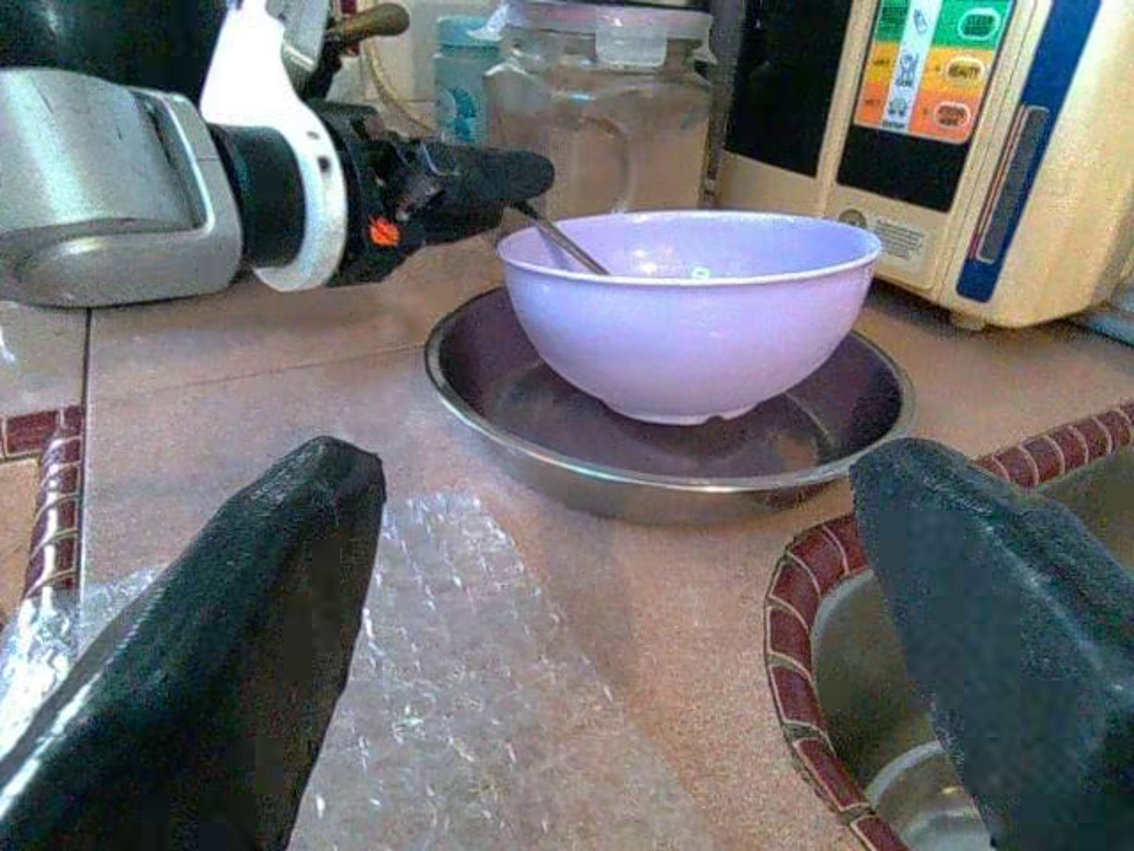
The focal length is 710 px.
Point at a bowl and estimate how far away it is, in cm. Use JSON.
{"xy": [690, 312], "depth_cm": 21.6}
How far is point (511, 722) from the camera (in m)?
0.17
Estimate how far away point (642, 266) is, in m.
0.33
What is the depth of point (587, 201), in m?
0.41
